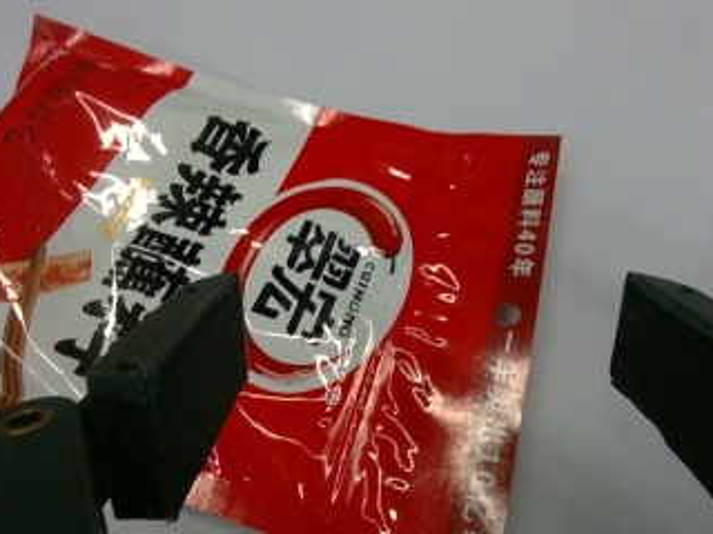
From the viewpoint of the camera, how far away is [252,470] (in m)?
0.14

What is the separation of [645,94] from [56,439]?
248mm

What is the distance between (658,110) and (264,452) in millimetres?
214

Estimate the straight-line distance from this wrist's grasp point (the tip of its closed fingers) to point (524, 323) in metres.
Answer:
0.05

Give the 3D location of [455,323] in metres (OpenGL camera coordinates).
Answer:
(0.032, -0.018, -0.153)

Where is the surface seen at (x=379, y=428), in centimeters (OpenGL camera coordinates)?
(0.7, -4.6, -13.8)

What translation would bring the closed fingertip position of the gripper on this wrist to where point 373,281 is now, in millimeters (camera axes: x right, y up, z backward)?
(-10, 1, -53)

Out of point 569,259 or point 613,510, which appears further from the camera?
point 569,259

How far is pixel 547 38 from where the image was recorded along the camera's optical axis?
0.771ft

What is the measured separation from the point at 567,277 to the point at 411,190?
65 mm

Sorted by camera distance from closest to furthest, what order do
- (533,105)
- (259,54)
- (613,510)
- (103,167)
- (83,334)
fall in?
(613,510)
(83,334)
(103,167)
(533,105)
(259,54)

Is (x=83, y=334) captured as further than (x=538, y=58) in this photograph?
No

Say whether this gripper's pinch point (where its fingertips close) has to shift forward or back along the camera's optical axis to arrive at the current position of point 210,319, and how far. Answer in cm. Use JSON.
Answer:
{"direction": "back", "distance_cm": 2.8}

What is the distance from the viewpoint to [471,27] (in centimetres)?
24.1

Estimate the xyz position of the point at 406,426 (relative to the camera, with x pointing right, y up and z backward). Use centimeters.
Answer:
(1.4, -4.5, -13.7)

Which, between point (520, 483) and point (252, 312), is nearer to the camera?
point (520, 483)

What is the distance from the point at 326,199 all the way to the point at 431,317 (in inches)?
2.47

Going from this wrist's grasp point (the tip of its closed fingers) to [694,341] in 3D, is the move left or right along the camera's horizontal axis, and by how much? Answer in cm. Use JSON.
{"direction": "right", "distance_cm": 3.8}

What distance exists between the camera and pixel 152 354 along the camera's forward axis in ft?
0.23

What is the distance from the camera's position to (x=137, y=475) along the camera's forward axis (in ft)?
0.22

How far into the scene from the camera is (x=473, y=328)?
0.494ft

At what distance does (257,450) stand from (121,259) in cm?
8.1

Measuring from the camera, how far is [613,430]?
0.452 ft

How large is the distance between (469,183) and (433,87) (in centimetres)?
6.2

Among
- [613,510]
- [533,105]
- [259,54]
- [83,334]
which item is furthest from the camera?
[259,54]

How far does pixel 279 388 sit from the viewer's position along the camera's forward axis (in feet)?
0.48

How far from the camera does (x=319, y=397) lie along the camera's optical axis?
14.5 centimetres
